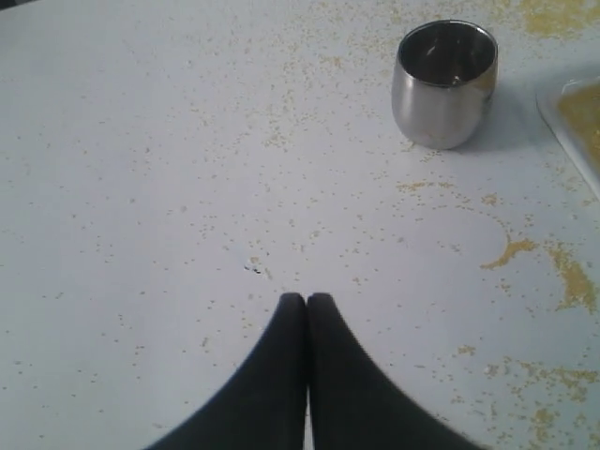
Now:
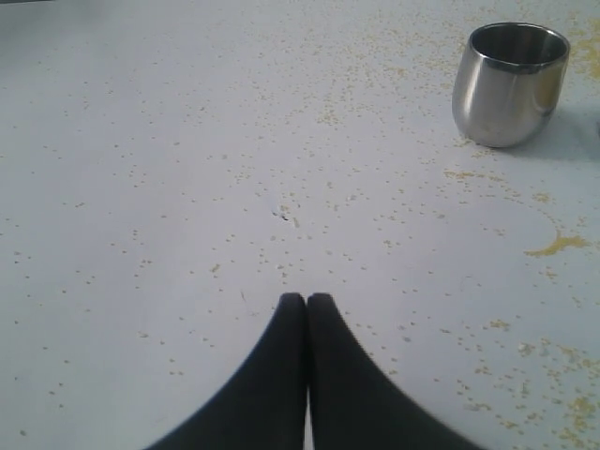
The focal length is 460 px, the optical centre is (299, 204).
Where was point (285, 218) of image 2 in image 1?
[257, 271]
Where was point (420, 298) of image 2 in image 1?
[394, 336]
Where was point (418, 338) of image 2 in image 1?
[398, 379]
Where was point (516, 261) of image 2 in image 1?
[473, 277]
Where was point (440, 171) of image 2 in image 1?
[393, 185]
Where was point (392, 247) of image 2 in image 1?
[361, 284]
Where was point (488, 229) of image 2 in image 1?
[445, 245]
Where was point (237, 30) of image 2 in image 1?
[158, 33]
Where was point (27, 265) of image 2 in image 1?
[29, 375]
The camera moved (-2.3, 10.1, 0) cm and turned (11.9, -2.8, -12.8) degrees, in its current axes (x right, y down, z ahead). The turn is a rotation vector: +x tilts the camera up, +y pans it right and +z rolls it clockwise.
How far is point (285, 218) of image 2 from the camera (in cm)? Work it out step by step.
Match in image 1: (257, 271)
Lens distortion: small
Corrected for the turn = (257, 271) rotated by (-11.9, 2.8, 12.8) degrees = (252, 363)
Shift in y = 363 − 218 = 145 px
Pixels from centre = 363 − 204 = 159 px
Depth = (focal length × move down − pixels from centre × move ahead) / shift = (460 × 10.1 − 159 × 0) / 145 = (4646 − 0) / 145 = 4646 / 145 = 32.0 cm
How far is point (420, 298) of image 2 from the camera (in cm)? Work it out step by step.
Match in image 1: (394, 336)
Lens distortion: small
Corrected for the turn = (394, 336) rotated by (-11.9, 2.8, 12.8) degrees = (381, 472)
Shift in y = 472 − 298 = 174 px
Pixels from centre = 472 − 204 = 268 px
Depth = (focal length × move down − pixels from centre × move ahead) / shift = (460 × 10.1 − 268 × 0) / 174 = (4646 − 0) / 174 = 4646 / 174 = 26.7 cm
